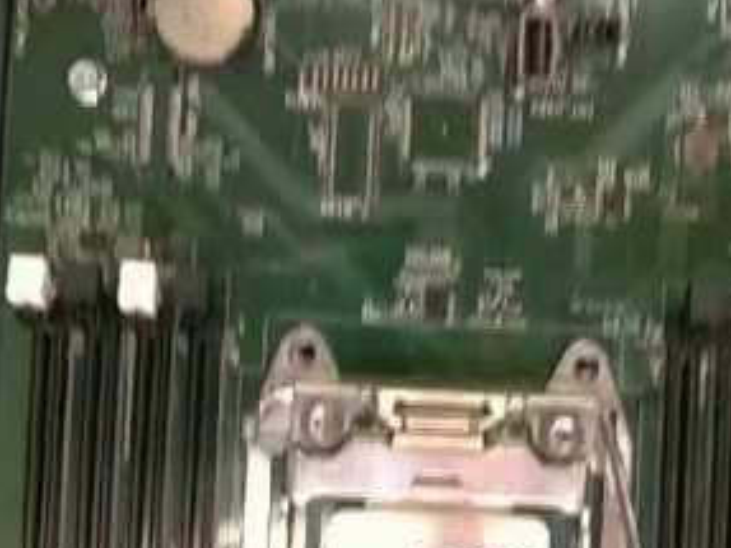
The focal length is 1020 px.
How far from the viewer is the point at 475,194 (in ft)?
0.659

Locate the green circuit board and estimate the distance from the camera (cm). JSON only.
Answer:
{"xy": [449, 200], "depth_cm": 20.1}

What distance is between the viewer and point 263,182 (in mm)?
203

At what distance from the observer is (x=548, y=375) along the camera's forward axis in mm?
201

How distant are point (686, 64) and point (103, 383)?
0.132 meters

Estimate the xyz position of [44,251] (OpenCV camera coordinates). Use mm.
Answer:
(-64, -5, 205)

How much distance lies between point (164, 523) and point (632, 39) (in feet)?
0.439

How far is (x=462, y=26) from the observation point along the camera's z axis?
0.657 ft

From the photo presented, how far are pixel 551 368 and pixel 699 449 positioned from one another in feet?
0.108

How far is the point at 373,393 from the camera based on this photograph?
19.9cm

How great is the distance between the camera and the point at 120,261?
204 mm

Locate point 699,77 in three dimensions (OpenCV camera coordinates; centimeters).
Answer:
(6.7, -3.9, 19.8)

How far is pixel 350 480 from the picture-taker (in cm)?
19.6

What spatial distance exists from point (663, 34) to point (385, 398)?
0.300ft

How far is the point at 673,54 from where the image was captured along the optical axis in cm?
19.8
